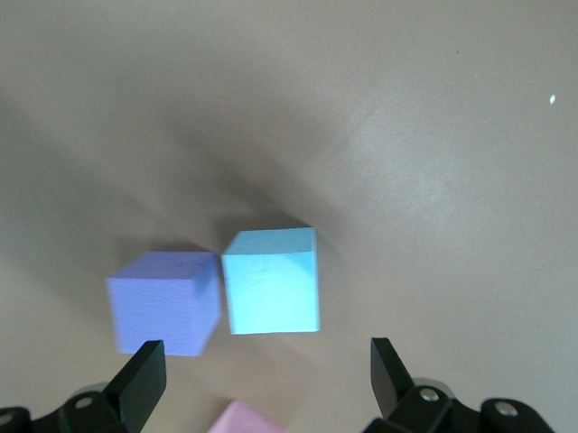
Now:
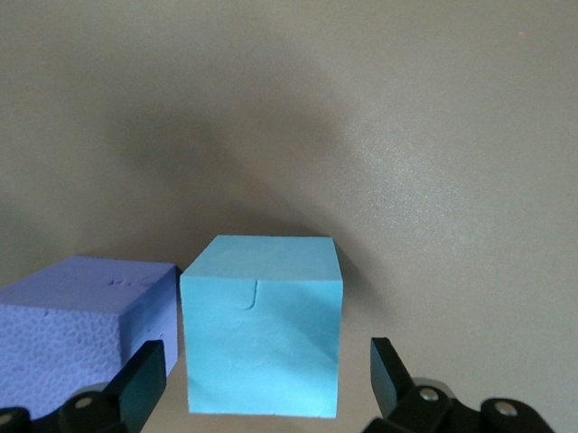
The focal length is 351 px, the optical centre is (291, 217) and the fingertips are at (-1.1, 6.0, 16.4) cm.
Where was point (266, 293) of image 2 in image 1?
[272, 262]
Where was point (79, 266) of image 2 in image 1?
[154, 257]
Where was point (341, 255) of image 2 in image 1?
[321, 238]
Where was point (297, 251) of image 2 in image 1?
[290, 237]
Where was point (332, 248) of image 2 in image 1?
[313, 234]
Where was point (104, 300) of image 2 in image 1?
[178, 273]
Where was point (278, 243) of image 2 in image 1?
[278, 233]
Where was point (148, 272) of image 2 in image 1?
[200, 257]
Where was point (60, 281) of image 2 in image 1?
[147, 265]
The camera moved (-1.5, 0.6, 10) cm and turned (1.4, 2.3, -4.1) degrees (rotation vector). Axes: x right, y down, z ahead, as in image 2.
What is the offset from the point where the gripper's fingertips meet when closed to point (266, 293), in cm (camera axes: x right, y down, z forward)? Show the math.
Same point in image 1: (272, 262)
Lens distortion: small
Corrected for the turn = (272, 262) rotated by (-1.4, -2.3, 4.1) degrees = (254, 269)
Parallax in y = 269 - 293 = -24 px
Pixels from centre = 269 - 217 = 52 px
Depth = (focal length * move down - pixels from centre * move ahead) / parallax = (351 * 0.6 - 52 * 10) / (-24) = (210.6 - 520) / (-24) = -309.4 / (-24) = 12.9 cm
Right of the camera = (x - centre x) * depth / focal length = (266 - 291) * 12.9 / 351 = -0.9 cm
Down from the camera = (y - centre y) * depth / focal length = (293 - 217) * 12.9 / 351 = 2.8 cm
From the fingertips = (right, down, depth) - fingertips = (-0.9, 2.8, 12.9) - (-1.1, 6.0, 16.4) = (0.2, -3.2, -3.5) cm
Would closing now pinch that exact spot? no
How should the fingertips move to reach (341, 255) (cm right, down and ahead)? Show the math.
Same point in image 1: (321, 238)
Lens distortion: small
Corrected for the turn = (321, 238) rotated by (-1.4, -2.3, 4.1) degrees = (305, 248)
Parallax in x = 305 - 341 = -36 px
Pixels from centre = 305 - 291 = 14 px
Depth = (focal length * move right - pixels from centre * move ahead) / parallax = (351 * (-1.5) - 14 * 10) / (-36) = (-526.5 - 140) / (-36) = -666.5 / (-36) = 18.5 cm
Right of the camera = (x - centre x) * depth / focal length = (341 - 291) * 18.5 / 351 = 2.6 cm
Down from the camera = (y - centre y) * depth / focal length = (255 - 217) * 18.5 / 351 = 2.0 cm
From the fingertips = (right, down, depth) - fingertips = (2.6, 2.0, 18.5) - (-1.1, 6.0, 16.4) = (3.7, -4.0, 2.1) cm
Would closing now pinch that exact spot? no
